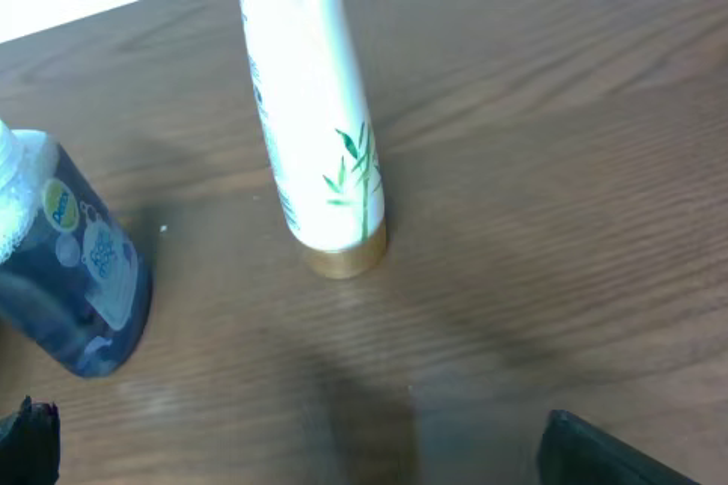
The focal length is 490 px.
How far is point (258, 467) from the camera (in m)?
0.206
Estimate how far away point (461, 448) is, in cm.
19.2
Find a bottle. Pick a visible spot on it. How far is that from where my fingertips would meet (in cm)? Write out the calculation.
Where the fingertips would meet: at (295, 448), depth ≈ 9.5 cm
Bottle: at (309, 97), depth ≈ 17.2 cm
Ahead = object depth - fingertip depth = 17.2 - 9.5 = 7.7 cm
Right of the fingertips ≈ 0.5 cm
Down from the fingertips ≈ -9.5 cm
Total distance = sqrt(ahead^2 + right^2 + down^2) = sqrt(7.7^2 + 0.5^2 + (-9.5)^2) = 12.2 cm
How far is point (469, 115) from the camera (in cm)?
30.5
